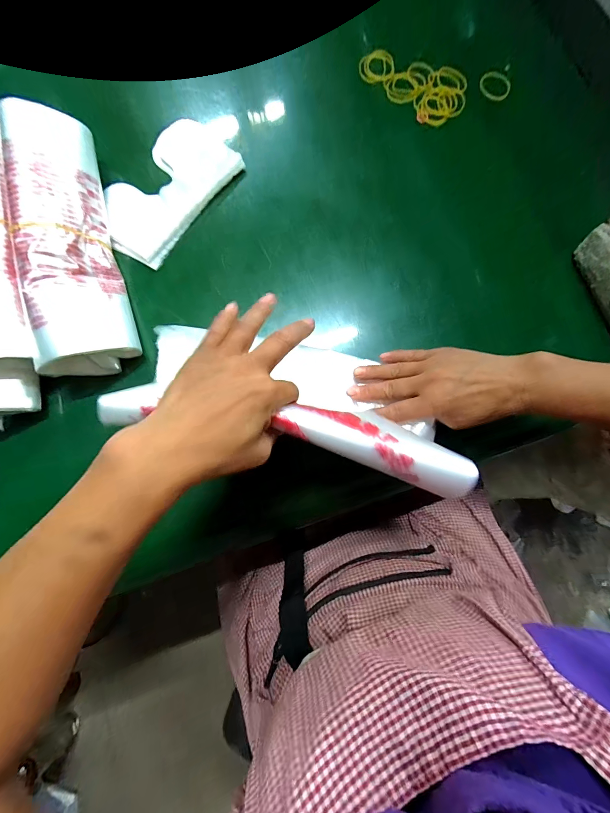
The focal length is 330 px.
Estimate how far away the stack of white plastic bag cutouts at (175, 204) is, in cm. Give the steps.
Opposite edges: (214, 134), (114, 249)
True size: about 19.5 cm
Apparent size = sqrt((214 - 114)^2 + (249 - 134)^2) = 152 px
Distance from the camera = focal length * true size / apparent size = 330 * 19.5 / 152 = 42.3 cm
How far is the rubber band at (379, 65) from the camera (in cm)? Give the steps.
Opposite edges: (358, 67), (395, 67)
True size: about 5.2 cm
Apparent size = 395 - 358 = 37 px
Distance from the camera = focal length * true size / apparent size = 330 * 5.2 / 37 = 46.4 cm
